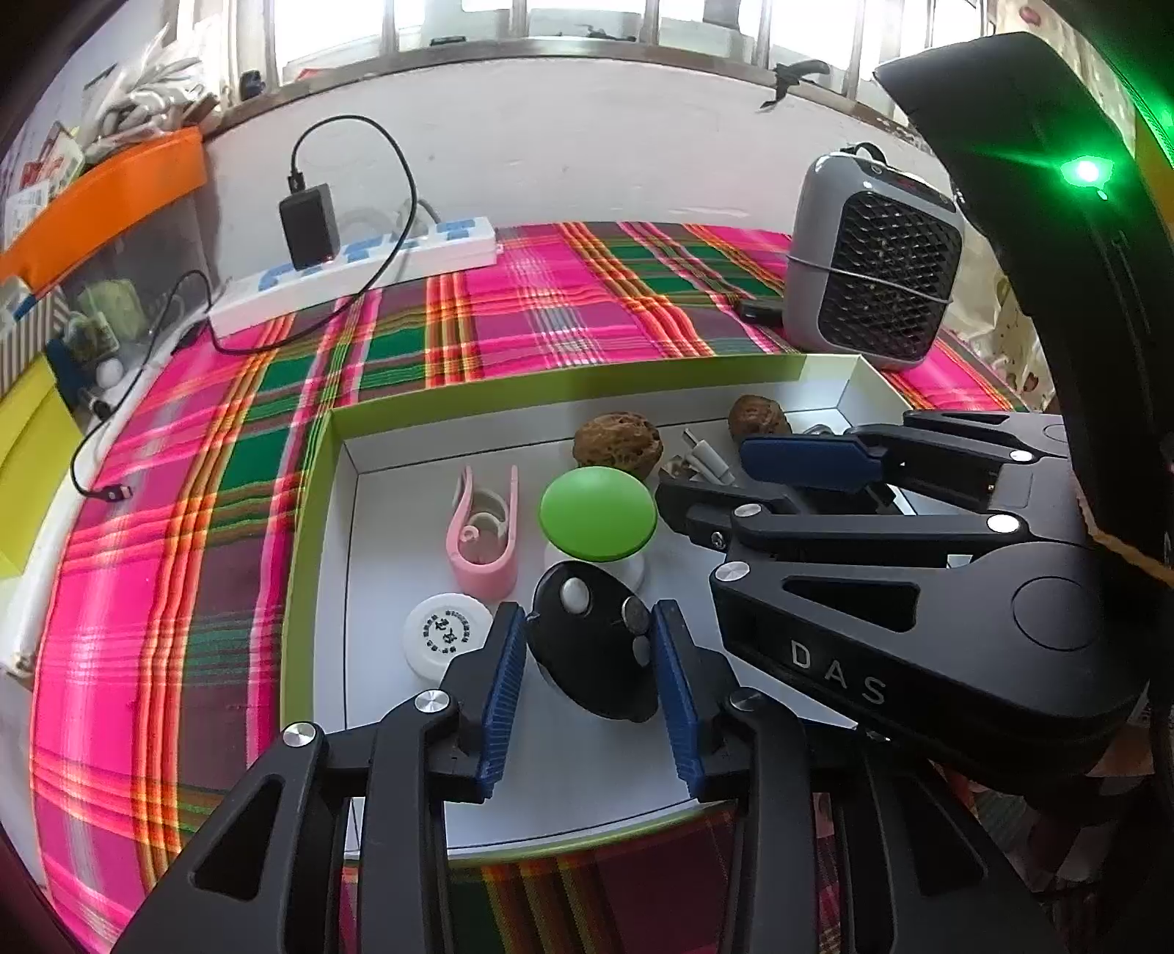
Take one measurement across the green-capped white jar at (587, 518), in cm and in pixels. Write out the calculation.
True size ~ 3.2 cm
Edge pixels: (539, 504), (651, 538)
Apparent size = sqrt((651 - 539)**2 + (538 - 504)**2) = 117 px
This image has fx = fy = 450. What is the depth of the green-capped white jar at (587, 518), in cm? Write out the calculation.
Distance = focal length * true size / apparent size = 450 * 3.2 / 117 = 12.3 cm
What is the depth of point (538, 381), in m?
0.16
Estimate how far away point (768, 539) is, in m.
0.09
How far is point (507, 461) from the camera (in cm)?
17.5
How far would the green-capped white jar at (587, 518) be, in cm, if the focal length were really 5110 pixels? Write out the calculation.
Distance = focal length * true size / apparent size = 5110 * 3.2 / 117 = 139.8 cm
